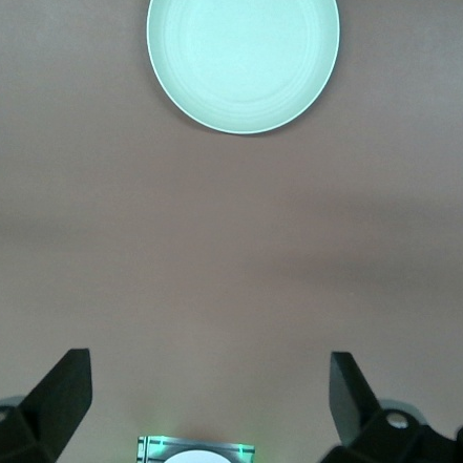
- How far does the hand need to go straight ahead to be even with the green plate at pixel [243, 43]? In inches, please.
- 14 in
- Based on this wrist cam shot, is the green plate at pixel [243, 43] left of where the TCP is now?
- No
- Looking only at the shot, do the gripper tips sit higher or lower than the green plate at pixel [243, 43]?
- Lower
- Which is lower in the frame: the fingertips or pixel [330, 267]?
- The fingertips
